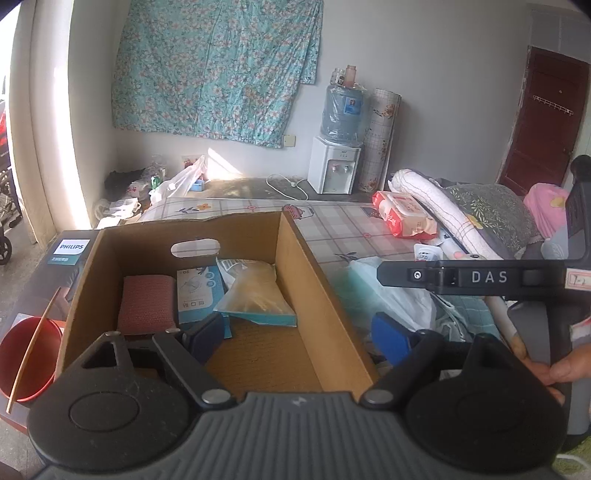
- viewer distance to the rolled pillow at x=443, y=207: 62.5cm.
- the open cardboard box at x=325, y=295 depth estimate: 29.1cm.
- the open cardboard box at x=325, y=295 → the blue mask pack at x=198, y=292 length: 19.8cm.
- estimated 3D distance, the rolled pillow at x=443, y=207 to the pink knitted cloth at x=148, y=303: 66.9cm.
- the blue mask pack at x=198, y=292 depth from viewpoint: 38.1cm.
